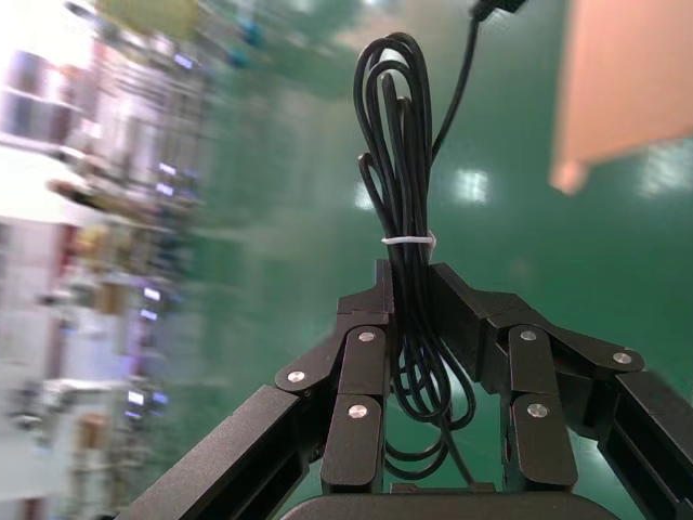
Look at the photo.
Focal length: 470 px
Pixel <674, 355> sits 43.2 cm from the camera.
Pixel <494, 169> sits 68.3 cm from the camera.
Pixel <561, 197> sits 57.2 cm from the camera.
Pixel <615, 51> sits 48.0 cm from the camera.
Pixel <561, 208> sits 56.9 cm from the camera.
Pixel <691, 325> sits 42.3 cm from the camera.
